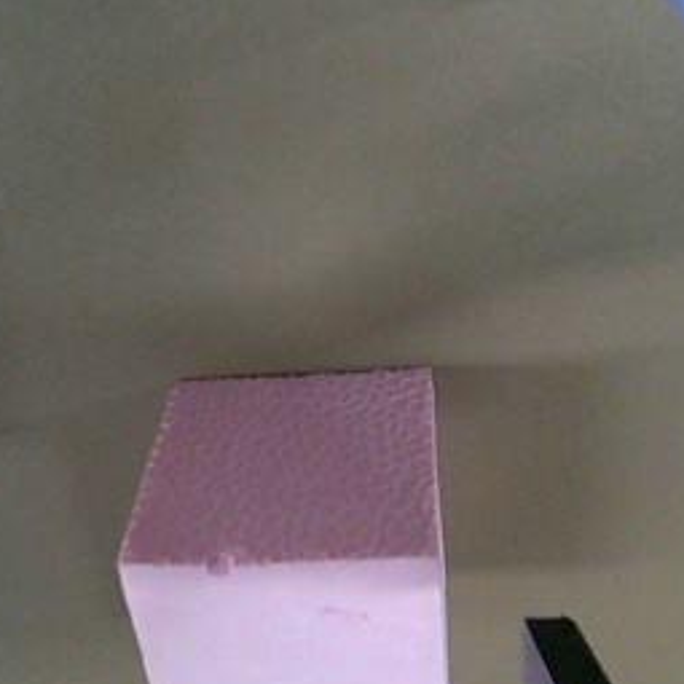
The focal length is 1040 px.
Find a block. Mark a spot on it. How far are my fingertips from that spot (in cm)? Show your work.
Where the fingertips would meet: pixel (219, 634), depth ≈ 16.4 cm
Block: pixel (285, 535), depth ≈ 18.7 cm
Forward = object depth − fingertip depth = 18.7 − 16.4 = 2.3 cm
Right of the fingertips ≈ 1.0 cm
Down from the fingertips ≈ -1.0 cm
Distance = √(forward² + right² + down²) = √(2.3² + 1.0² + (-1.0)²) = 2.7 cm
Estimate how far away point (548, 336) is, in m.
0.223
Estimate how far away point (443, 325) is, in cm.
22.5
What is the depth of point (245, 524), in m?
0.191
